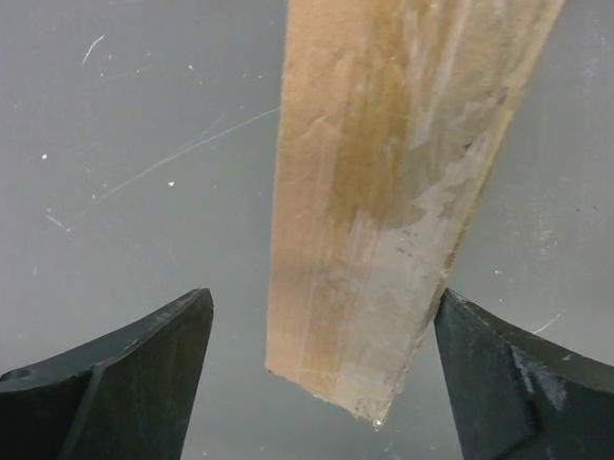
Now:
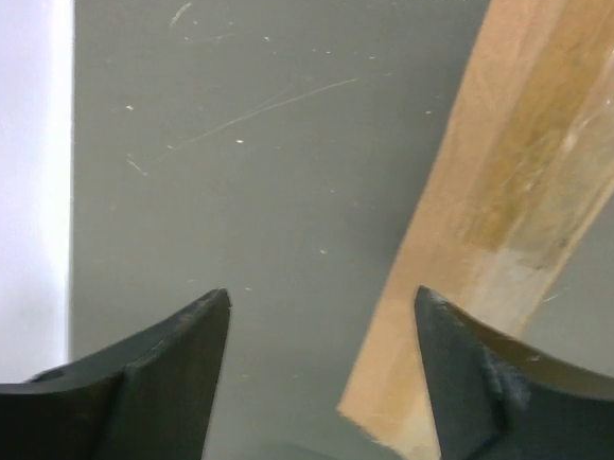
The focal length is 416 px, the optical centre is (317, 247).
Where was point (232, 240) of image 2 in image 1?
[173, 296]
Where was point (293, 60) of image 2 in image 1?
[222, 89]
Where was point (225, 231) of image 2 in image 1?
[164, 287]
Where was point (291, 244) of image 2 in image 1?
[240, 295]
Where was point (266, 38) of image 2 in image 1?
[190, 67]
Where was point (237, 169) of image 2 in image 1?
[170, 215]
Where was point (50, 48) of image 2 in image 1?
out of view
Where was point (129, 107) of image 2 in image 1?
[45, 156]
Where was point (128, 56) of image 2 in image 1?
[39, 100]
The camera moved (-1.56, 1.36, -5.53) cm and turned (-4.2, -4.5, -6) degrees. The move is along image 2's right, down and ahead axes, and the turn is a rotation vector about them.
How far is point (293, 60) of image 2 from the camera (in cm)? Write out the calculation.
Same point in image 1: (222, 89)
Lens distortion: small
Corrected for the turn = (222, 89) rotated by (4.2, 4.5, 6) degrees = (272, 48)
Shift in x = 272 - 293 = -21 px
Pixels from centre = 272 - 317 = -45 px
Depth = (focal length · move right - pixels from centre · move ahead) / shift = (416 · (-1.56) - (-45) · (-5.53)) / (-21) = (-648.96 - 248.85) / (-21) = -897.81 / (-21) = 42.8 cm
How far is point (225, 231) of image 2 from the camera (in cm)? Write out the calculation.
Same point in image 1: (164, 287)
Lens distortion: small
Corrected for the turn = (164, 287) rotated by (4.2, 4.5, 6) degrees = (199, 242)
Shift in x = 199 - 225 = -26 px
Pixels from centre = 199 - 317 = -118 px
Depth = (focal length · move right - pixels from centre · move ahead) / shift = (416 · (-1.56) - (-118) · (-5.53)) / (-26) = (-648.96 - 652.54) / (-26) = -1301.5 / (-26) = 50.1 cm
